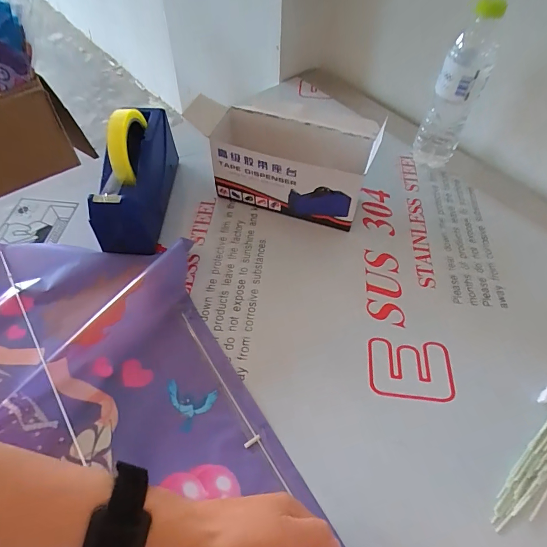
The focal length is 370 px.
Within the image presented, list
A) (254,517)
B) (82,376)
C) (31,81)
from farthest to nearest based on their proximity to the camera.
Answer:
1. (31,81)
2. (82,376)
3. (254,517)

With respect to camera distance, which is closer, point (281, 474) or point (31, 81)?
point (281, 474)

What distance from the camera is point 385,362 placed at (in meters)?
0.424

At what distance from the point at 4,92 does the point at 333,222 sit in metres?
0.916

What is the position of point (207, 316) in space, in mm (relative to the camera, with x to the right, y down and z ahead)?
(-81, 54, 460)

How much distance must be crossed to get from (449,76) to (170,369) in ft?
1.713

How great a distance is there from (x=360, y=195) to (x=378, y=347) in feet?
0.778

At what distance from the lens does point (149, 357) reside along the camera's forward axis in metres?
0.424

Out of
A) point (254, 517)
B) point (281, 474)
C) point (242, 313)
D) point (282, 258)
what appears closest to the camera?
point (254, 517)

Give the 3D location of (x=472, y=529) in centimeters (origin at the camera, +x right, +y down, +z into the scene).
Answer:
(17.8, 22.9, 33.3)

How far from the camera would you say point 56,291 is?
47.9cm

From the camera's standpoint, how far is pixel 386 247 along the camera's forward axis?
1.702ft

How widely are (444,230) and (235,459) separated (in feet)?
1.357

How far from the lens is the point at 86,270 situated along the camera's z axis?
1.612 feet

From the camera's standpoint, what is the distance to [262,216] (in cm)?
55.8

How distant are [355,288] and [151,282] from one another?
25.3 centimetres

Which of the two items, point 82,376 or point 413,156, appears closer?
point 82,376

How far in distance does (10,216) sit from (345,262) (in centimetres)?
49.5

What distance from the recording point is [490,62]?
47.2 centimetres

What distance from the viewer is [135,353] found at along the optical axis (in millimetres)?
422

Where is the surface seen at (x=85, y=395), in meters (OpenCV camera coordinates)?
(-0.199, 0.130, 0.395)

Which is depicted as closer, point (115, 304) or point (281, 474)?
point (281, 474)

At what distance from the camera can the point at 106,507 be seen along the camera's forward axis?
0.226 m
